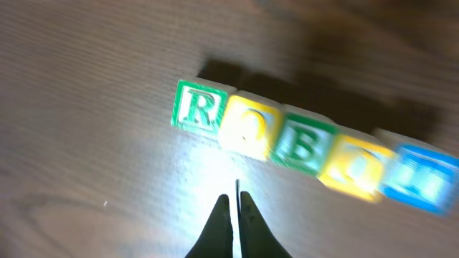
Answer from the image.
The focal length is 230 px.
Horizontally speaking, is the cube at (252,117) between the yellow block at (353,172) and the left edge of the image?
Yes.
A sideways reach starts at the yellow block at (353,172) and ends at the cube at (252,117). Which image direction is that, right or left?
Left.
